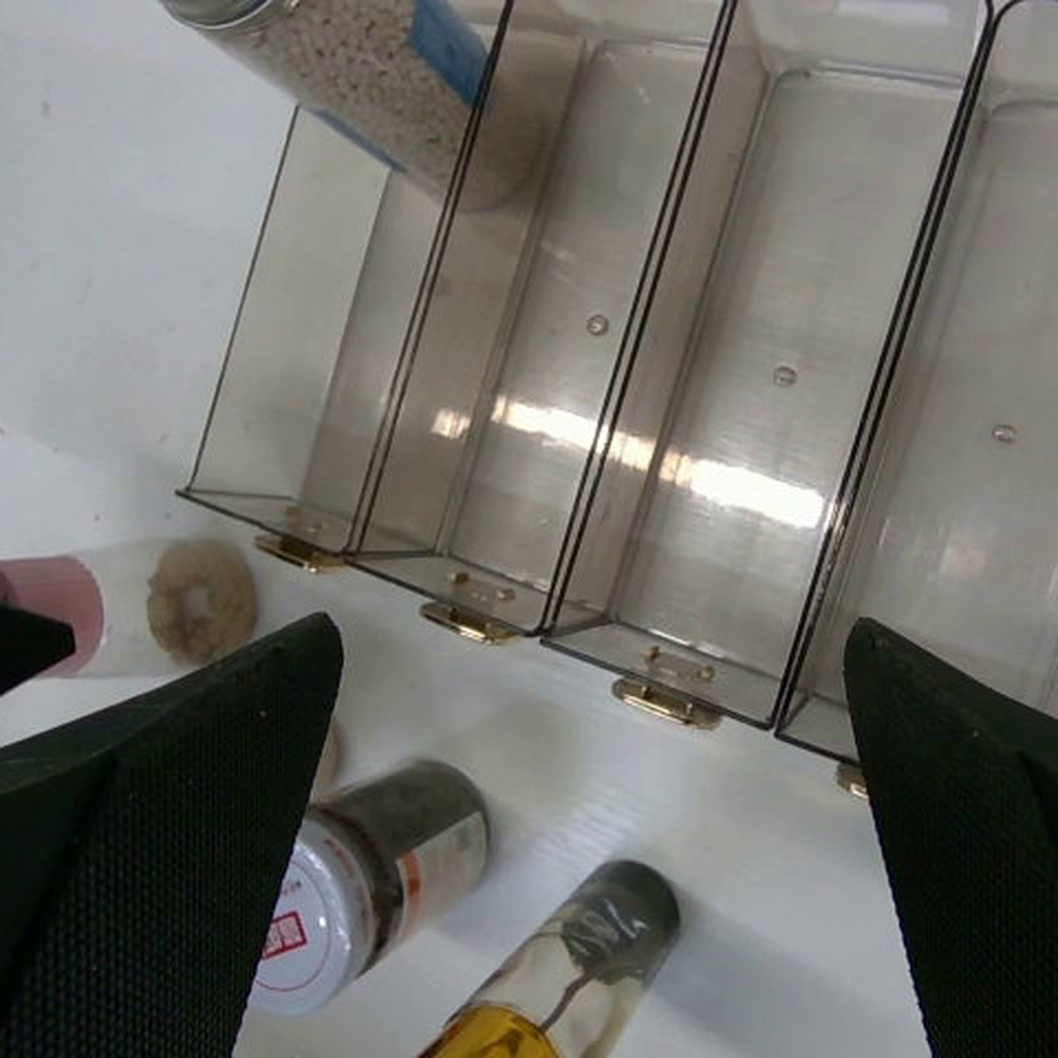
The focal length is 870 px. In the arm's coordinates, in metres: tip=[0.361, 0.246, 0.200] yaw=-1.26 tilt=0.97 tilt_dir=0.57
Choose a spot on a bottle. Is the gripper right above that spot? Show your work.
Bottle: pixel (563, 1001)
Going straight down, the gripper lands at: (783, 598)
Offset right in the image: about -0.047 m
Offset up in the image: about -0.114 m
Image right, in the arm's axes = (cos(yaw), sin(yaw)) = (cos(-1.26), sin(-1.26)) = (0.306, -0.952)
Image up, in the arm's axes = (-sin(yaw), cos(yaw)) = (0.952, 0.306)
Move = offset right * image right + offset up * image up = -0.047 * (0.306, -0.952) + (-0.114) * (0.952, 0.306) = (-0.123, 0.010) m
Goal = tip + move = (0.361, 0.246) + (-0.123, 0.010) = (0.238, 0.256) m
Distance to move = sqrt((-0.123)^2 + 0.010^2) = 0.123 m
Lined up (within 0.02 m)? 0.123 >= 0.02, so no
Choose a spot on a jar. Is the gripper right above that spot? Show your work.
Jar: pixel (150, 607)
Going straight down, the gripper lands at: (783, 598)
Offset right in the image: about -0.304 m
Offset up in the image: about -0.008 m
Image right, in the arm's axes = (cos(yaw), sin(yaw)) = (cos(-1.26), sin(-1.26)) = (0.306, -0.952)
Image up, in the arm's axes = (-sin(yaw), cos(yaw)) = (0.952, 0.306)
Move = offset right * image right + offset up * image up = -0.304 * (0.306, -0.952) + (-0.008) * (0.952, 0.306) = (-0.101, 0.287) m
Goal = tip + move = (0.361, 0.246) + (-0.101, 0.287) = (0.260, 0.533) m
Distance to move = sqrt((-0.101)^2 + 0.287^2) = 0.304 m
Lined up (within 0.02 m)? 0.304 >= 0.02, so no
